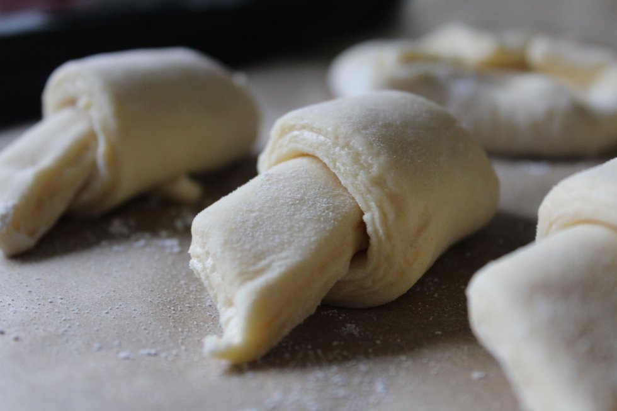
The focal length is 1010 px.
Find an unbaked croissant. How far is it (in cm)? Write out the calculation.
Location: (338, 214)
Opposite edges: (212, 298), (464, 131)
Size in pixels = √((464 − 212)² + (298 − 131)²) = 302 px
Real size ≈ 7.5 cm
Distance = focal length × real size / size in pixels = 1010 × 7.5 / 302 = 25.1 cm
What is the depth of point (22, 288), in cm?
26.5
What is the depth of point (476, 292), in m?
0.22
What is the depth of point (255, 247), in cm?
23.7
